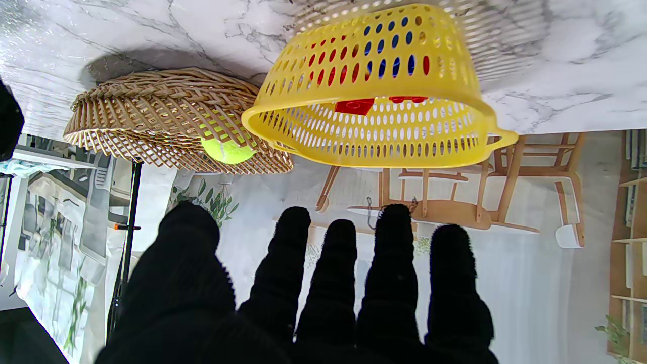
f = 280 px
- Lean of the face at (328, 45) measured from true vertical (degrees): 23
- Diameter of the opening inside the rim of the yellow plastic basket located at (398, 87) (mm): 166
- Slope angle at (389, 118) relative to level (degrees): 64
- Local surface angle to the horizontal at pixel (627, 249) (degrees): 87
